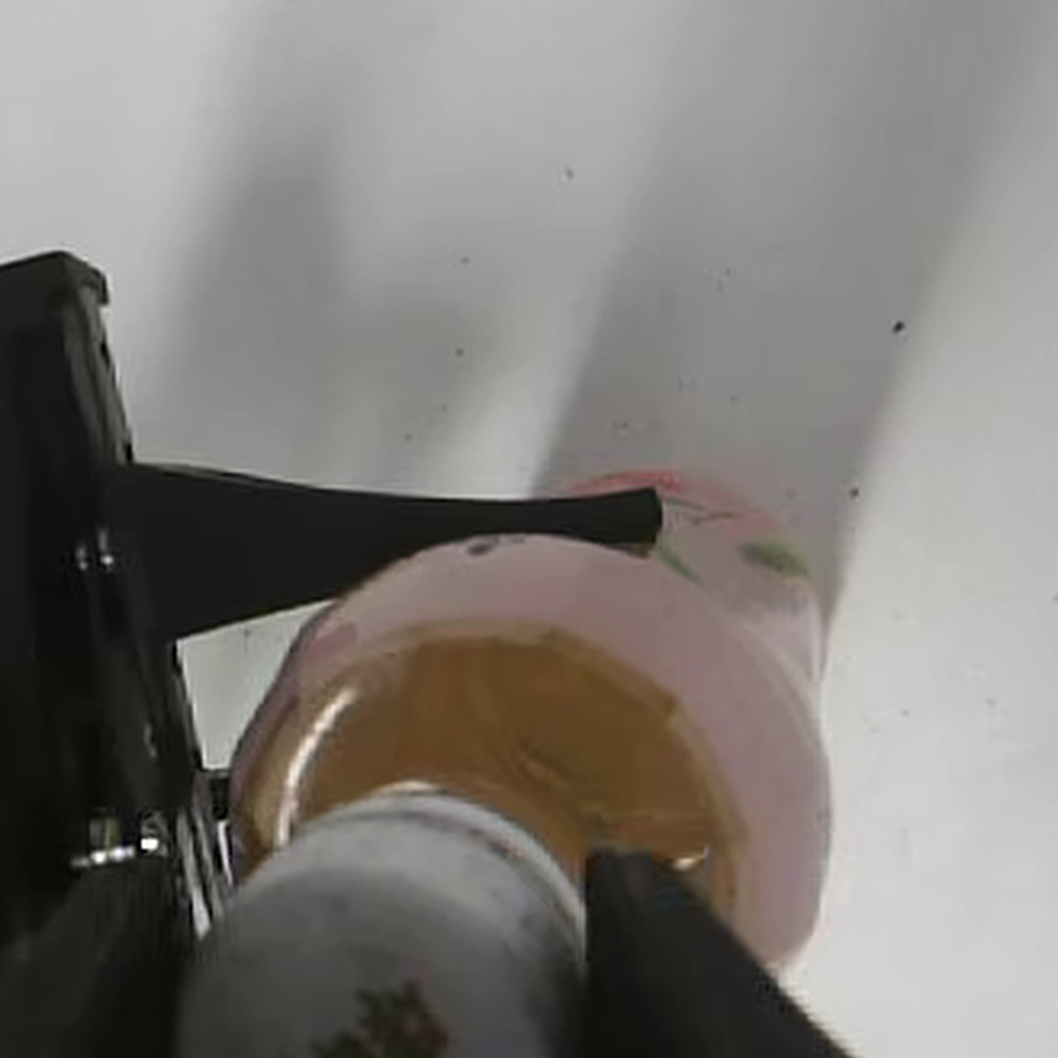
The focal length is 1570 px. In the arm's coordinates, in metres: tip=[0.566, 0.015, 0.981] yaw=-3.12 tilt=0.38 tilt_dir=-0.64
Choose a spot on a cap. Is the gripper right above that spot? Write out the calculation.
Cap: at (371, 1043)
Spot straight below the gripper: (388, 976)
Error right in the picture ≈ 0.003 m
Error up in the picture ≈ 0.002 m
Picture right, in the arm's axes = (cos(yaw), sin(yaw)) = (cos(-3.12), sin(-3.12)) = (-1.000, -0.022)
Picture up, in the arm's axes = (-sin(yaw), cos(yaw)) = (0.022, -1.000)
Move = error right * picture right + error up * picture up = 0.003 * (-1.000, -0.022) + 0.002 * (0.022, -1.000) = (-0.003, -0.002) m
New position = tip + move = (0.566, 0.015) + (-0.003, -0.002) = (0.563, 0.013) m
Length of the move = sqrt((-0.003)^2 + (-0.002)^2) = 0.004 m
Lined up (within 0.02 m)? 0.004 < 0.02, so yes
